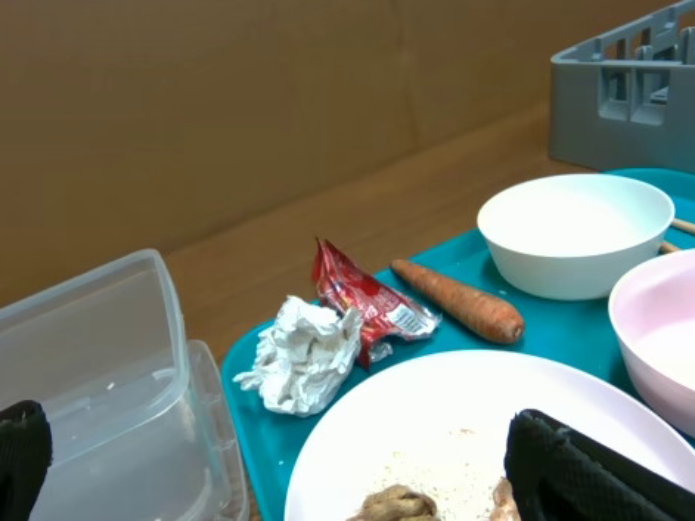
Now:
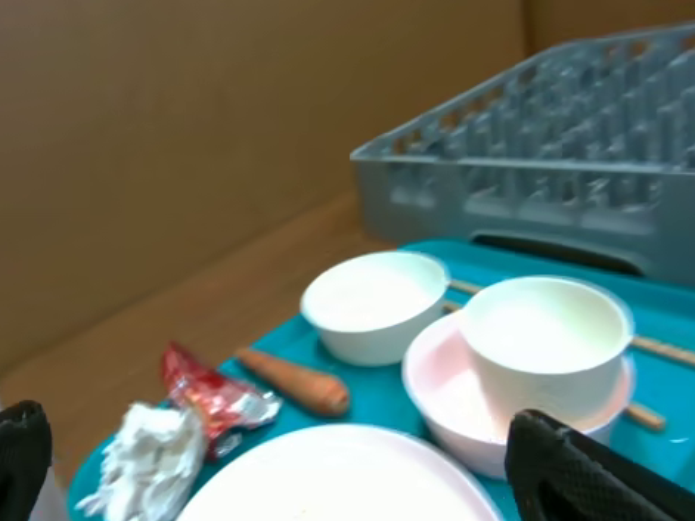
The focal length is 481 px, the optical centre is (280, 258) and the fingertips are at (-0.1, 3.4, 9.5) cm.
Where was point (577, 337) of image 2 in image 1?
out of view
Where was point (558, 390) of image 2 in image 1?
out of view
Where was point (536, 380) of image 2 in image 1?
out of view
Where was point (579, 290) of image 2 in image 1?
out of view
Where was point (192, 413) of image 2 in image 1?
[354, 313]
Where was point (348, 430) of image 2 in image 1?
[518, 359]
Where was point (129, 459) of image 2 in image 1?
[283, 347]
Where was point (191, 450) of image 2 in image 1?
[347, 349]
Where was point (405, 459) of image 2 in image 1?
[591, 401]
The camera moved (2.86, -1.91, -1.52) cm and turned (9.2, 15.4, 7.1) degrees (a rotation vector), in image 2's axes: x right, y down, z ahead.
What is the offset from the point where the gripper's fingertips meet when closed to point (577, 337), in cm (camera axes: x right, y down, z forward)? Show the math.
In image 1: out of view, so can't triangulate
Depth: about 24.4 cm
Right of the camera = (x - centre x) * depth / focal length = (577 - 280) * 24.4 / 481 = 15.1 cm
Down from the camera = (y - centre y) * depth / focal length = (337 - 258) * 24.4 / 481 = 4.0 cm
Offset = (right, down, depth) - fingertips = (15.1, 4.0, 24.4) - (-0.1, 3.4, 9.5) = (15.2, 0.6, 14.9) cm
Between the fingers? no
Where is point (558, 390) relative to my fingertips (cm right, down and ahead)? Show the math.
In image 1: out of view, so can't triangulate
Depth: about 22.0 cm
Right of the camera: about 12.9 cm
Down from the camera: about 6.1 cm
Offset = (right, down, depth) - fingertips = (12.9, 6.1, 22.0) - (-0.1, 3.4, 9.5) = (13.0, 2.7, 12.5) cm
Between the fingers? no
